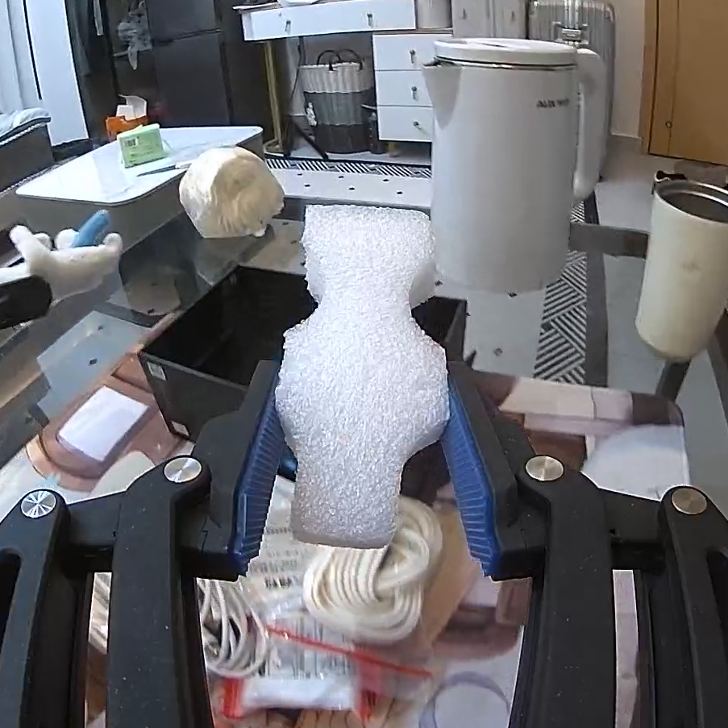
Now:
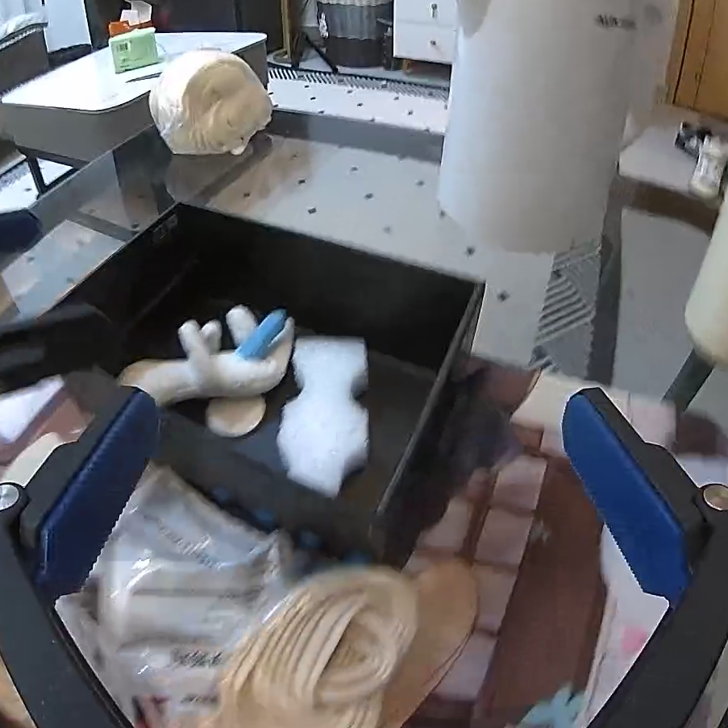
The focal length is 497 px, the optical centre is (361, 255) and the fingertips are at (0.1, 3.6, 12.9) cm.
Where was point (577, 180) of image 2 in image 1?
[539, 233]
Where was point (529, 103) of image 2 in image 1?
[493, 176]
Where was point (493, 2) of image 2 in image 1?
[459, 100]
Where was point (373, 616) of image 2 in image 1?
[409, 530]
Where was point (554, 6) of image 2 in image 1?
[506, 98]
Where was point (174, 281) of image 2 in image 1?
[233, 330]
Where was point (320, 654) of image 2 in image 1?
[375, 555]
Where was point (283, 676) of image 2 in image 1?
[350, 574]
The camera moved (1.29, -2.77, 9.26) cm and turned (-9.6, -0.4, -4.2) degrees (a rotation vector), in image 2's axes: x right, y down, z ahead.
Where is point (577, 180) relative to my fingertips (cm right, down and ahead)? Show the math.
In image 1: (539, 233)
Lens distortion: too large to triangulate
Depth ≈ 32.4 cm
Right of the camera ≈ 15.2 cm
Down from the camera ≈ -5.3 cm
From the fingertips = (right, down, depth) − fingertips = (15.2, -5.3, 32.4) − (0.1, 3.6, 12.9) = (15.1, -8.9, 19.5) cm
If I closed now, would that point be between the fingertips? no
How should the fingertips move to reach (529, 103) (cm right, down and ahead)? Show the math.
In image 1: (493, 176)
Lens distortion: too large to triangulate
Depth ≈ 29.7 cm
Right of the camera ≈ 10.8 cm
Down from the camera ≈ -9.8 cm
From the fingertips = (right, down, depth) − fingertips = (10.8, -9.8, 29.7) − (0.1, 3.6, 12.9) = (10.7, -13.4, 16.8) cm
If I closed now, would that point be between the fingertips? no
